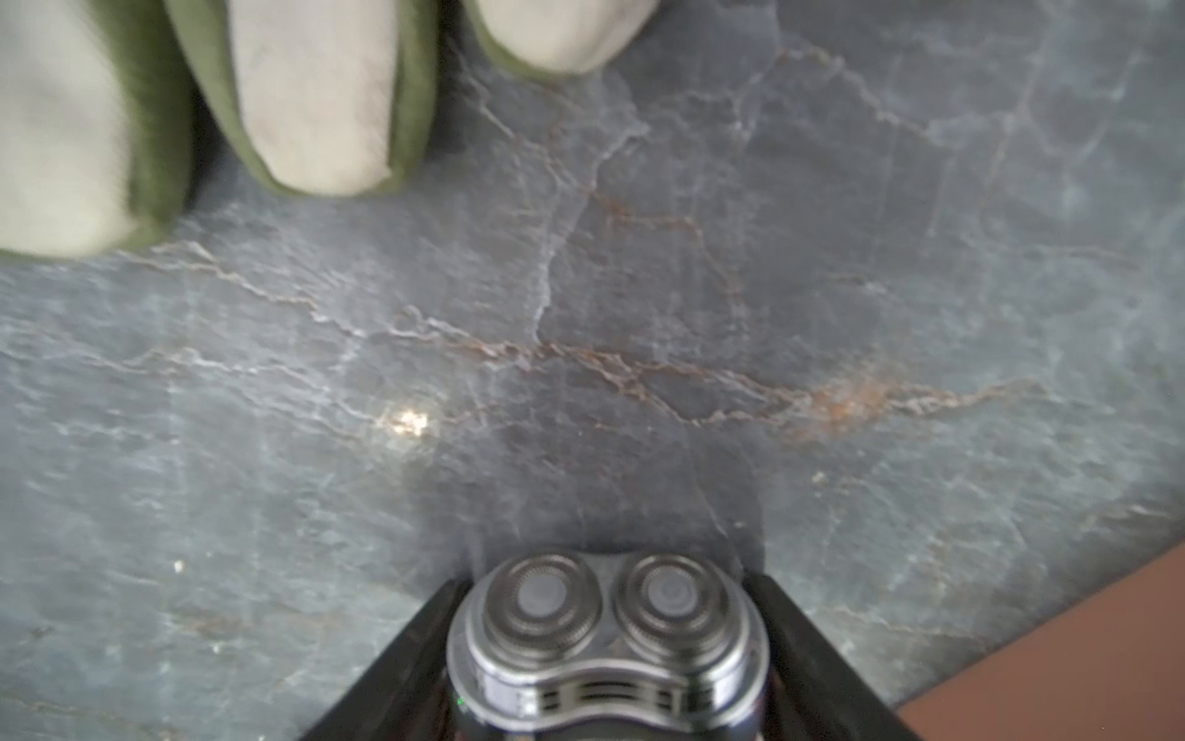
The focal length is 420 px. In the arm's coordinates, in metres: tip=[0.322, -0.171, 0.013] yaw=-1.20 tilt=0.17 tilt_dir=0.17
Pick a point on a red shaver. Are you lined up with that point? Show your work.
Red shaver: pixel (607, 641)
Where the gripper would land: (597, 598)
Error right in the image ≈ 0.001 m
Error up in the image ≈ 0.014 m, ignoring height (the point only appears below the landing spot because of the viewpoint)
Image right, in the arm's axes = (cos(yaw), sin(yaw)) = (cos(-1.20), sin(-1.20)) = (0.362, -0.932)
Image up, in the arm's axes = (-sin(yaw), cos(yaw)) = (0.932, 0.362)
Move = error right · image right + error up · image up = 0.001 · (0.362, -0.932) + 0.014 · (0.932, 0.362) = (0.013, 0.004) m
Goal = tip + move = (0.322, -0.171) + (0.013, 0.004) = (0.335, -0.167) m
Length of the move = √(0.013² + 0.004²) = 0.014 m
Lined up (within 0.02 m)? 0.014 < 0.02, so yes
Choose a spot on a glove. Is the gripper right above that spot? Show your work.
Glove: pixel (321, 97)
Where the gripper would land: (597, 598)
Error right in the image ≈ -0.036 m
Error up in the image ≈ 0.092 m
Image right, in the arm's axes = (cos(yaw), sin(yaw)) = (cos(-1.20), sin(-1.20)) = (0.362, -0.932)
Image up, in the arm's axes = (-sin(yaw), cos(yaw)) = (0.932, 0.362)
Move = error right · image right + error up · image up = -0.036 · (0.362, -0.932) + 0.092 · (0.932, 0.362) = (0.073, 0.067) m
Goal = tip + move = (0.322, -0.171) + (0.073, 0.067) = (0.395, -0.104) m
Length of the move = √(0.073² + 0.067²) = 0.099 m
Lined up (within 0.02 m)? 0.099 ≥ 0.02, so no
